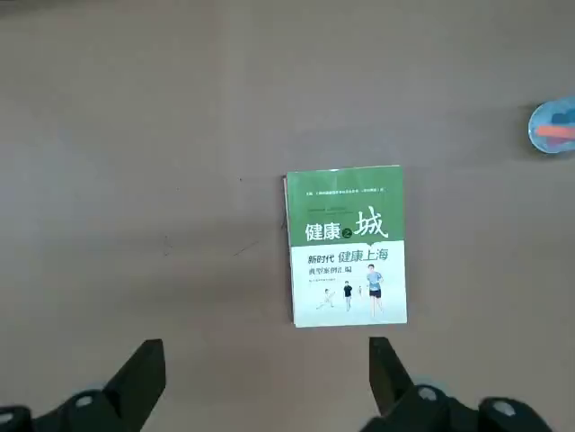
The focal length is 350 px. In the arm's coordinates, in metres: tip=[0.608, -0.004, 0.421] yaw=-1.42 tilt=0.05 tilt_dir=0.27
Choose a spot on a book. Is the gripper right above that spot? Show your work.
Book: at (346, 227)
Spot straight below the gripper: (286, 234)
Offset right in the image ≈ 0.092 m
Offset up in the image ≈ 0.015 m
Image right, in the arm's axes = (cos(yaw), sin(yaw)) = (cos(-1.42), sin(-1.42)) = (0.150, -0.989)
Image up, in the arm's axes = (-sin(yaw), cos(yaw)) = (0.989, 0.150)
Move = offset right × image right + offset up × image up = 0.092 × (0.150, -0.989) + 0.015 × (0.989, 0.150) = (0.029, -0.089) m
New position = tip + move = (0.608, -0.004) + (0.029, -0.089) = (0.637, -0.093) m
Length of the move = √(0.029² + (-0.089)²) = 0.094 m
Lined up (within 0.02 m)? 0.094 ≥ 0.02, so no
